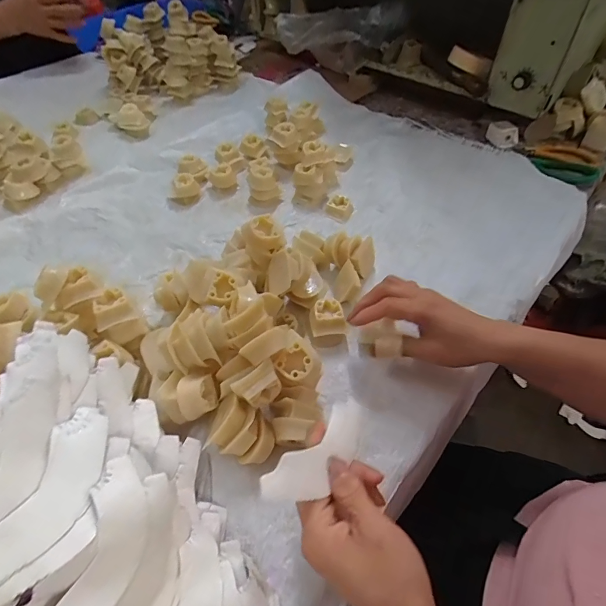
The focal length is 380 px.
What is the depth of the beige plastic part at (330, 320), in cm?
40.6
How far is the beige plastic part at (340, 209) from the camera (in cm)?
54.3
